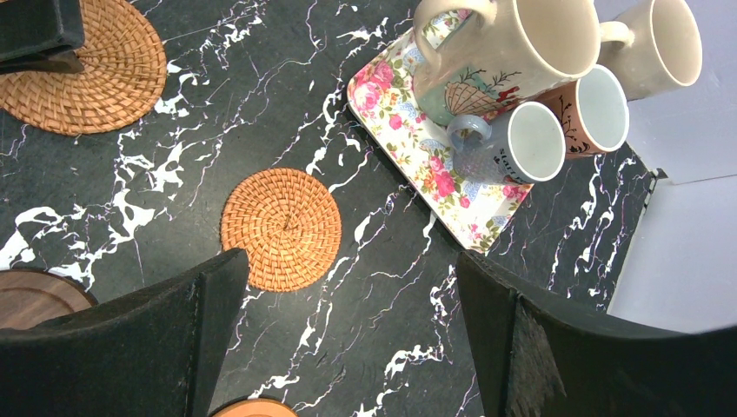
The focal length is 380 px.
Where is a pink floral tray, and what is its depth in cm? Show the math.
Location: (474, 208)
Edges: (373, 60), (502, 228)
Size in pixels = √((502 − 373)² + (228 − 60)²) = 212 px
Actual size ≈ 21.3 cm
Depth = focal length × actual size / size in pixels = 380 × 21.3 / 212 = 38.2 cm
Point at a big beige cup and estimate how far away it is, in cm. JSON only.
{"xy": [651, 56], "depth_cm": 33.1}
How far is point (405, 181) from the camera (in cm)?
36.3
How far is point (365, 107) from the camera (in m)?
0.348
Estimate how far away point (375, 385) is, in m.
0.328
